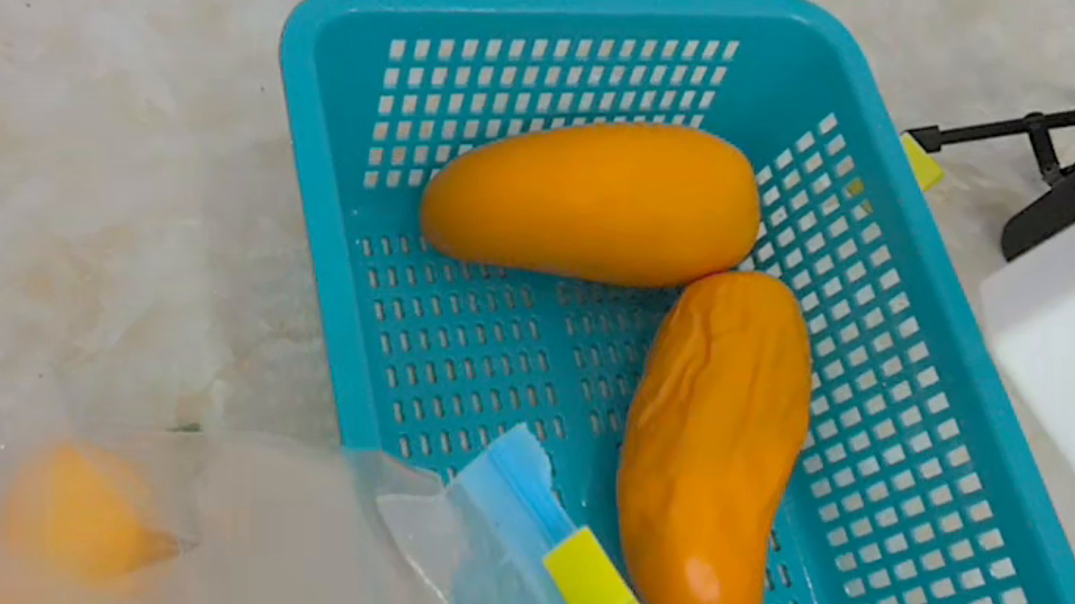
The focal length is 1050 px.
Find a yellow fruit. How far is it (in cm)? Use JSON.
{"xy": [626, 204], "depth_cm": 43.9}
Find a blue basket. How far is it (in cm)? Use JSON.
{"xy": [917, 562], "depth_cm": 42.9}
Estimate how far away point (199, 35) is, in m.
0.502
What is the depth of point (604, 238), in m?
0.442
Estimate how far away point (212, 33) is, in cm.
50.4
